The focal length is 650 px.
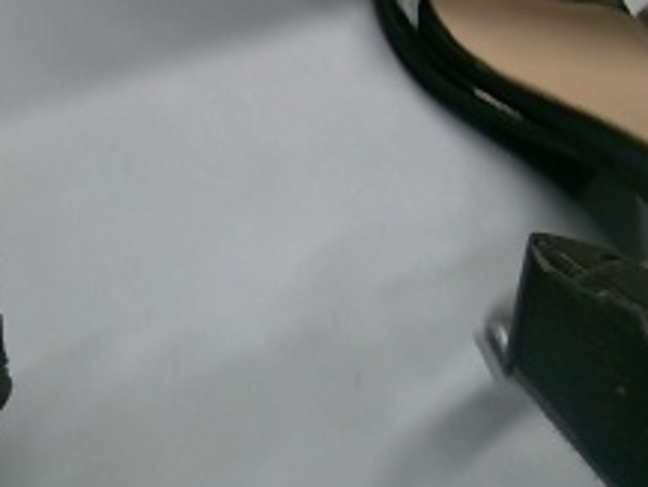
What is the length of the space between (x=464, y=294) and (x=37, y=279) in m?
0.099

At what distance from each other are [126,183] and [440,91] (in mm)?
99

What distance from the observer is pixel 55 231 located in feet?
0.430

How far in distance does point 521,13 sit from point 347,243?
0.103 metres

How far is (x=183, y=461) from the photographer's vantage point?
0.377ft

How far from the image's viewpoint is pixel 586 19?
220 mm

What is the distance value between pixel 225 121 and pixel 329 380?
0.238 ft

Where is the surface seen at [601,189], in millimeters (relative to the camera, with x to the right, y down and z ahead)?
(79, -15, 204)

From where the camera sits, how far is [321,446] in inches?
4.99

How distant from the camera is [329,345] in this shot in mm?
141

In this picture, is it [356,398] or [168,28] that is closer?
[356,398]

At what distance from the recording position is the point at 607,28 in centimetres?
22.0

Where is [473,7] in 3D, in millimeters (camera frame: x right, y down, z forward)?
(43, -69, 205)

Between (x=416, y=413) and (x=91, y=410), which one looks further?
(x=416, y=413)

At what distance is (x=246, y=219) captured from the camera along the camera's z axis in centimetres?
15.1

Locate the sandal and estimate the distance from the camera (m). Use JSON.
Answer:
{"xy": [628, 100], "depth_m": 0.192}

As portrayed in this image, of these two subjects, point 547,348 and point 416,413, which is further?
point 416,413

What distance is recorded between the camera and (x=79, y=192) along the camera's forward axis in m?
0.138
